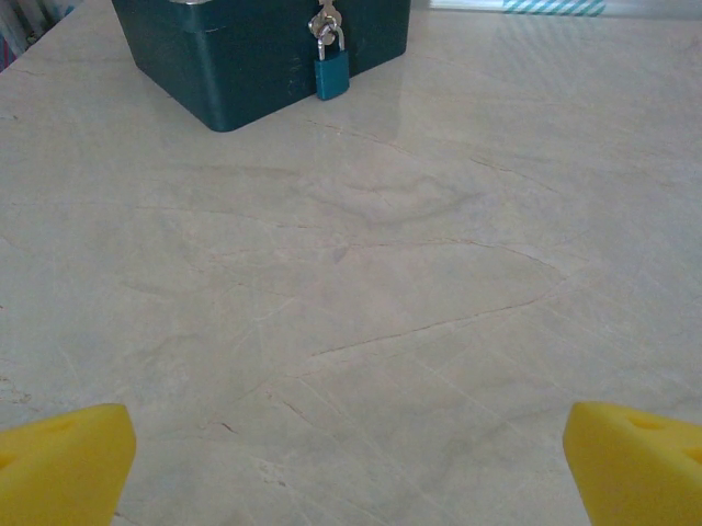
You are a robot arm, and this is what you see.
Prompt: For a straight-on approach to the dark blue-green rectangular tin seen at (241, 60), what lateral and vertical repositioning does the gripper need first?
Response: Go 5.8 centimetres to the left and 7.0 centimetres up.

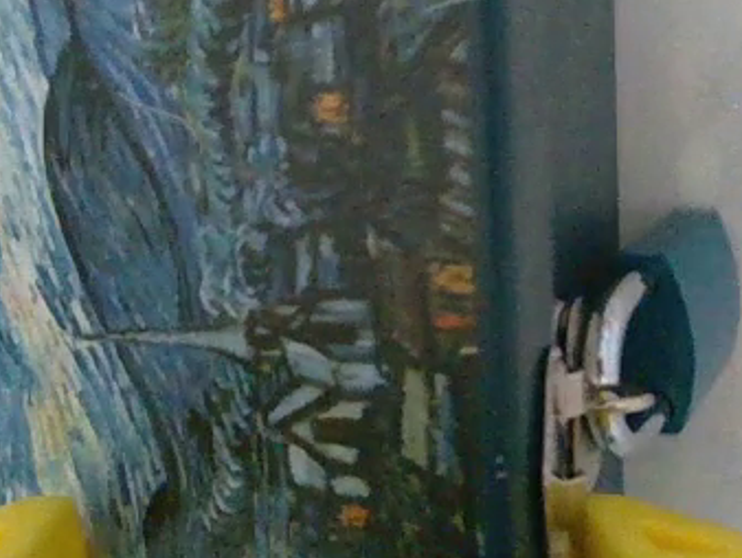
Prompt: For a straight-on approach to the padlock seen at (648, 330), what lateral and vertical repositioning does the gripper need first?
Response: Go 3.7 centimetres to the right and 1.8 centimetres up.

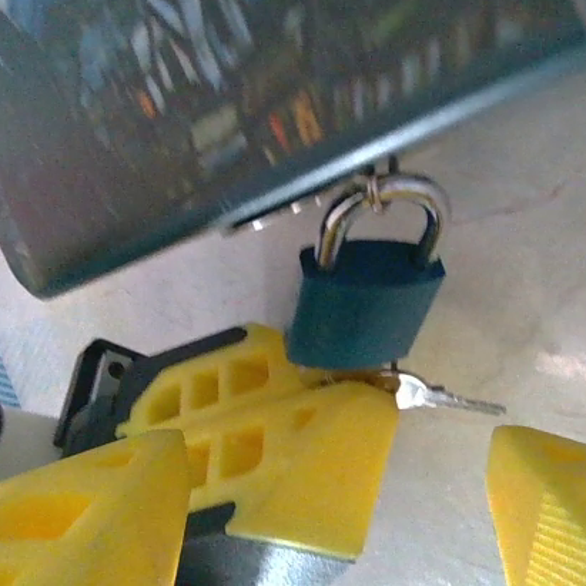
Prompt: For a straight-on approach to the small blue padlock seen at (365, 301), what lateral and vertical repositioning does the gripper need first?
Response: Go 0.5 centimetres to the right and 2.2 centimetres up.

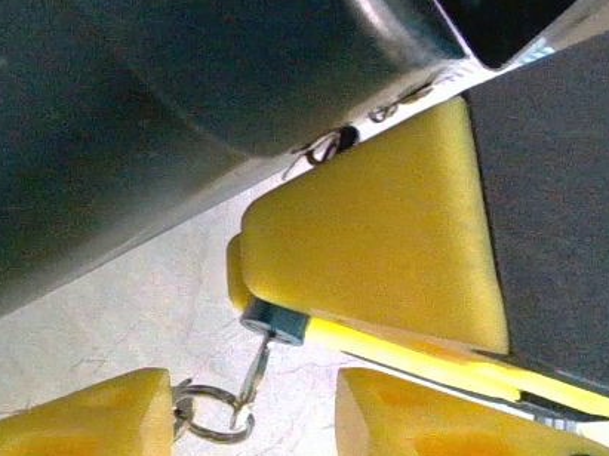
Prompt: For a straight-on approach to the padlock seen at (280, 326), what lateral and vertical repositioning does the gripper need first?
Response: Go 0.4 centimetres to the right and 1.0 centimetres up.

